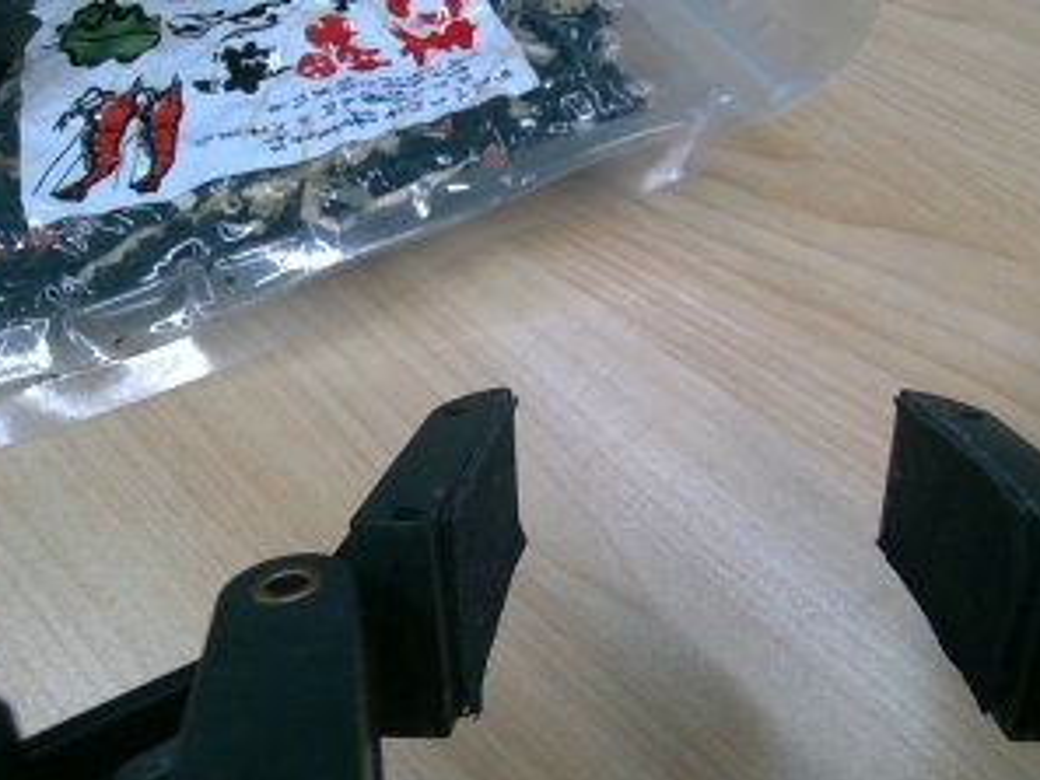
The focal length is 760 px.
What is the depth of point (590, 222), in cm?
19.3
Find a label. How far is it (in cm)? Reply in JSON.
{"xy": [187, 92], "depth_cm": 18.4}
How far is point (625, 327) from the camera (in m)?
0.18
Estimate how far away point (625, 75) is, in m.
0.21
